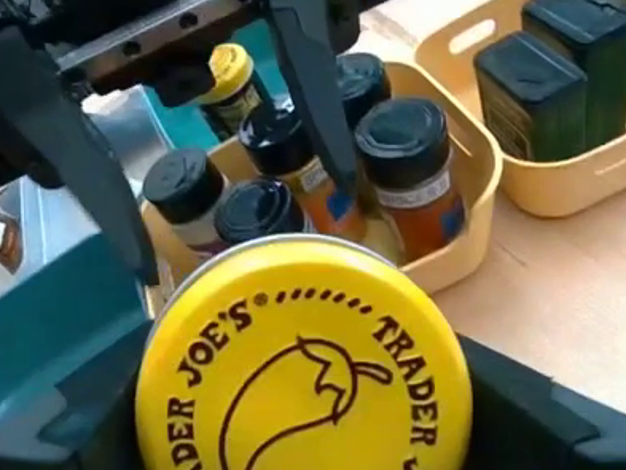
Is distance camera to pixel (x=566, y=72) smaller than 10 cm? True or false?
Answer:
False.
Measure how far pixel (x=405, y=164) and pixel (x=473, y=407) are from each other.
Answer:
Going straight from pixel (x=405, y=164) to pixel (x=473, y=407) covers 19.3 cm.
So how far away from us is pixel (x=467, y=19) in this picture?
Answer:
Pixel (x=467, y=19) lies at roughly 37.8 cm from the camera.
